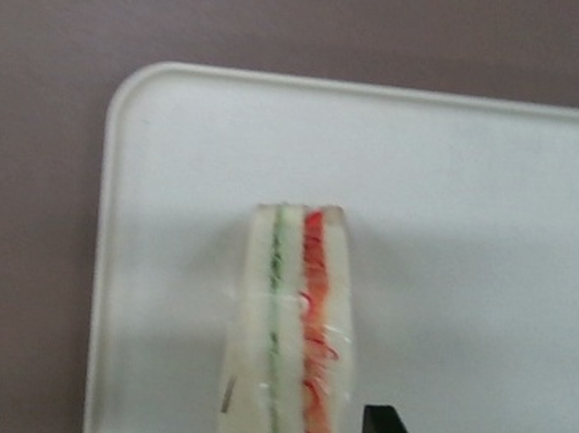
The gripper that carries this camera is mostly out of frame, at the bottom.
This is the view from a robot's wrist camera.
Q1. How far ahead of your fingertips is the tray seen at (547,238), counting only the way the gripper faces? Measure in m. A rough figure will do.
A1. Roughly 0.18 m

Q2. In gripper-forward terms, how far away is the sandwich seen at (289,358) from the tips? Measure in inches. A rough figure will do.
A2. Roughly 4 in

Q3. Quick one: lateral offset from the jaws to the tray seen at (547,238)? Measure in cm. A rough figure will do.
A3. Right by 19 cm

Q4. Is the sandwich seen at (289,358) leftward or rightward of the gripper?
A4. Right

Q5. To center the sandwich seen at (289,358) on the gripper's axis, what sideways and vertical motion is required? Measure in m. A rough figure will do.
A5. Right by 0.04 m, down by 0.03 m

